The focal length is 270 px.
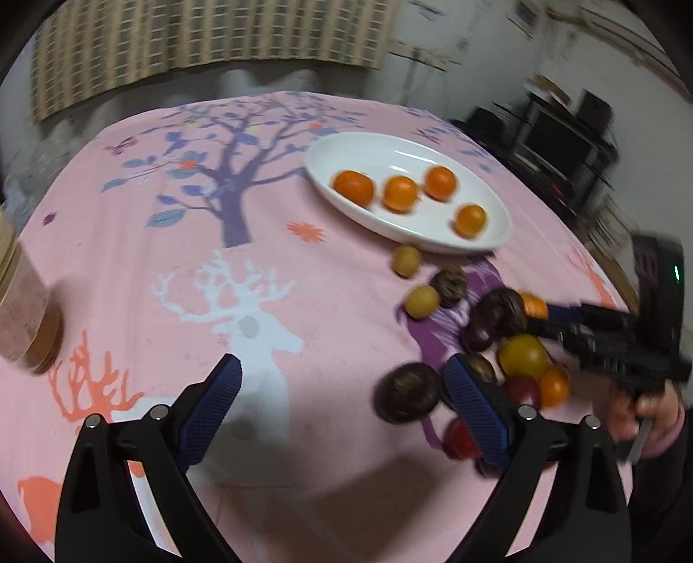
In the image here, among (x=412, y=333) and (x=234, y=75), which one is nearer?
(x=412, y=333)

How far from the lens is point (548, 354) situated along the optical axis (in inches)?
7.64

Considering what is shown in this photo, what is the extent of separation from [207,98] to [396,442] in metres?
1.13

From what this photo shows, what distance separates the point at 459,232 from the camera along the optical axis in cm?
26.9

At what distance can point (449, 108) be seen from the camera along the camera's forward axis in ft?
3.57

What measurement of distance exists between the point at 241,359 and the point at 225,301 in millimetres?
45

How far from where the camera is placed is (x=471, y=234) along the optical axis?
9.99 inches

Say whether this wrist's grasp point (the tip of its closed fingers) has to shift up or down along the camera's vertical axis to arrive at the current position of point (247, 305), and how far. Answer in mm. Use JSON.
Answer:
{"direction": "up", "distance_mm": 21}

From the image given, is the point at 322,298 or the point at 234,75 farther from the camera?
the point at 234,75

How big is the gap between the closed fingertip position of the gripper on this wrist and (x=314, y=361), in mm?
37

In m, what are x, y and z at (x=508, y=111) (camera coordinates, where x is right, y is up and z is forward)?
(0.908, 0.951, 1.021)

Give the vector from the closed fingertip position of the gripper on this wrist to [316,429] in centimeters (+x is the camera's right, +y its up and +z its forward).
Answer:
(-1.5, -4.6, 0.3)

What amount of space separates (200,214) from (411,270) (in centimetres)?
19.8

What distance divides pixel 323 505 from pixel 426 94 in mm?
1444

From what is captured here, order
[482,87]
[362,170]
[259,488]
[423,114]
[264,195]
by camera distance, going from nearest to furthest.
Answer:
[259,488] → [264,195] → [362,170] → [423,114] → [482,87]

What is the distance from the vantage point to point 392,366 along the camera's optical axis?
6.61 inches

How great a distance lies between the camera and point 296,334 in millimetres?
169

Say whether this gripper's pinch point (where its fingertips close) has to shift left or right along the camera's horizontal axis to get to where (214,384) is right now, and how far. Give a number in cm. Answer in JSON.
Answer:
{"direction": "left", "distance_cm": 4.7}

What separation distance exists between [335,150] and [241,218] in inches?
6.59

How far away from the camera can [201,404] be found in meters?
0.07

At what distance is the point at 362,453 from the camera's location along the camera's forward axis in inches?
5.04

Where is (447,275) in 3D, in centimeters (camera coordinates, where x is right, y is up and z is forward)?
(8.5, 0.8, 20.5)

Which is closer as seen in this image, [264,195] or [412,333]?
[412,333]

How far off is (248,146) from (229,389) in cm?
33.8

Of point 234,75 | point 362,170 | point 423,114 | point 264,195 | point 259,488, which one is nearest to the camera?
point 259,488

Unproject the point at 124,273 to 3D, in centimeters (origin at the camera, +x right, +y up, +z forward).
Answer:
(-17.7, 1.0, 16.3)

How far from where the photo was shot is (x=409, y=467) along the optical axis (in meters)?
0.12
